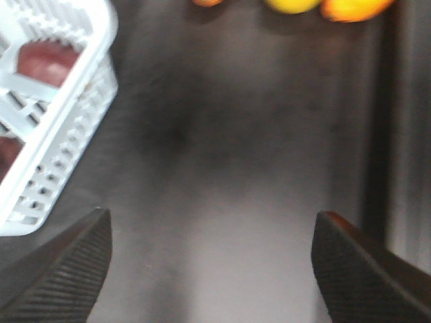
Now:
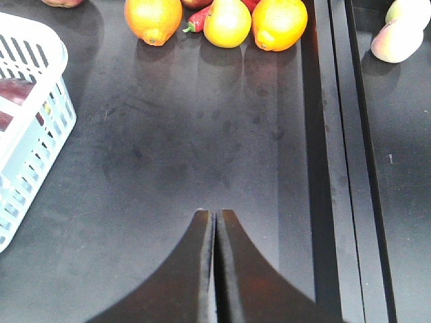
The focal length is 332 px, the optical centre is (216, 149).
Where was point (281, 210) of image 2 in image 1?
hidden
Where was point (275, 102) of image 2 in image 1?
[339, 86]
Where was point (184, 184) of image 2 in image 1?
[226, 174]
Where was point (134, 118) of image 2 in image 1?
[176, 92]
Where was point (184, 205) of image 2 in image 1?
[224, 198]
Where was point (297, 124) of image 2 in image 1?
[361, 114]
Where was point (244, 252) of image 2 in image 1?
on the gripper
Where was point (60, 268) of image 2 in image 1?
hidden
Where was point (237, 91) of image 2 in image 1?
[295, 69]
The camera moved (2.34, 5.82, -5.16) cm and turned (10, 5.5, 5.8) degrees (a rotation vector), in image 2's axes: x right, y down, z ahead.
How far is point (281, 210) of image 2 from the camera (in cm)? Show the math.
Match in image 1: hidden, so can't triangulate
Estimated depth ≈ 46.7 cm
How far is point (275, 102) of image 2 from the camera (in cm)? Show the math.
Match in image 1: (339, 86)
Lens distortion: small
Corrected for the turn = (339, 86) rotated by (-10, -5.5, -5.8) degrees = (298, 136)
Parallax in y = 136 − 102 = 34 px
Pixels from centre = 136 − 149 = -13 px
Depth = (focal length × move down − pixels from centre × move ahead) ÷ parallax = (332 × 5.82 − (-13) × (-5.16)) ÷ 34 = (1932.24 − 67.08) ÷ 34 = 1865.16 ÷ 34 = 54.9 cm
